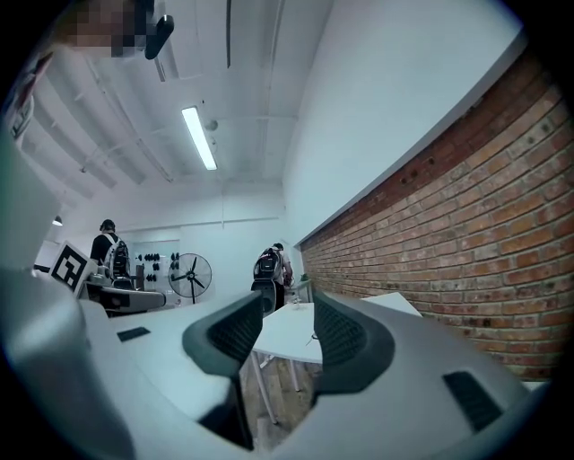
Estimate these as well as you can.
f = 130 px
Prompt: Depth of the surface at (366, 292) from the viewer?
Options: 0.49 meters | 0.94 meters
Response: 0.94 meters

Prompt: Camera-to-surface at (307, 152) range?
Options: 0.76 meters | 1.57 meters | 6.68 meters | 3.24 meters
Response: 1.57 meters

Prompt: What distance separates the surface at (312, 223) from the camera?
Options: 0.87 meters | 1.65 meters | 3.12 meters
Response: 1.65 meters

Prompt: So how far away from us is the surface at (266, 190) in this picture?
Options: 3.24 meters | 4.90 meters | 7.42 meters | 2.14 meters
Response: 3.24 meters

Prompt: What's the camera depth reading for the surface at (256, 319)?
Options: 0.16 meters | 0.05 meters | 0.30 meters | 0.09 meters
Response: 0.09 meters

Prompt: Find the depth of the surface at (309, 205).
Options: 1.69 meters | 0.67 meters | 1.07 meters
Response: 1.69 meters

